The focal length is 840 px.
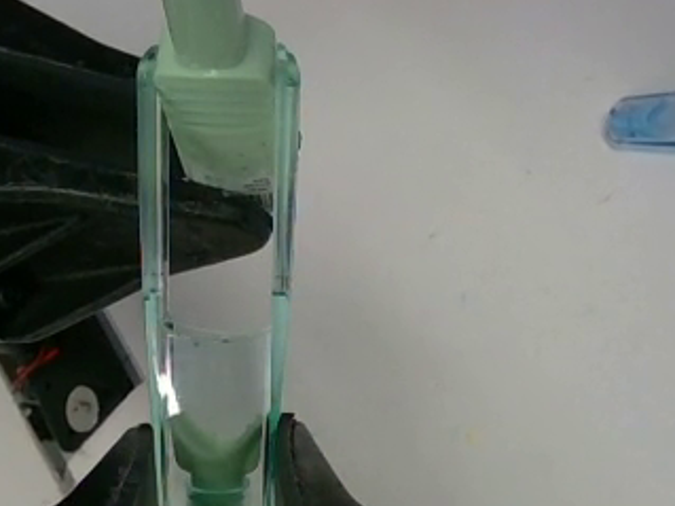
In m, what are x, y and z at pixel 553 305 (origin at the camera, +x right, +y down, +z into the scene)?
(0.094, 0.024, 0.378)

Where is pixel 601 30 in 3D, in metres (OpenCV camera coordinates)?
(0.114, -0.096, 0.387)

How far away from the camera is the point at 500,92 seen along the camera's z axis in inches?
16.08

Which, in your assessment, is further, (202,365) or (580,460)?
(580,460)

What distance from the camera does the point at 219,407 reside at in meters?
0.139

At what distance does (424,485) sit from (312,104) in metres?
0.211

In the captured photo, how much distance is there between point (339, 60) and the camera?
0.462m

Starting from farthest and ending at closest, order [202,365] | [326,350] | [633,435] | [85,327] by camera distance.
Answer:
[85,327] > [326,350] > [633,435] > [202,365]

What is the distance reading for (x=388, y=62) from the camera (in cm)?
44.5

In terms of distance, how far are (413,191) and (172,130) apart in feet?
0.965

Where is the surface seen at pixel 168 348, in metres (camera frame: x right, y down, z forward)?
(-0.029, 0.016, 0.139)

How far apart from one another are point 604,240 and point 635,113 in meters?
0.053

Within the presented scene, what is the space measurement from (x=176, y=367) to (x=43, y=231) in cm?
5.3

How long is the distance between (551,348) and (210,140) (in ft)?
0.886

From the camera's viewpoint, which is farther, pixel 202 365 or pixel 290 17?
pixel 290 17

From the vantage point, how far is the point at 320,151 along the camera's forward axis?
1.508 feet

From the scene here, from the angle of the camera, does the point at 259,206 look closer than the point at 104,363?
Yes

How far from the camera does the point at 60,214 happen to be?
0.167m

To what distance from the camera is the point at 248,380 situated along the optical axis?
13.9 centimetres

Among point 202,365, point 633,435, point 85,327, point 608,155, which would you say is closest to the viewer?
point 202,365

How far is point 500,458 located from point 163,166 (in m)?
0.280

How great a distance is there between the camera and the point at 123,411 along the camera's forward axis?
503 millimetres

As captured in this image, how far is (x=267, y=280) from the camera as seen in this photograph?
5.68 inches
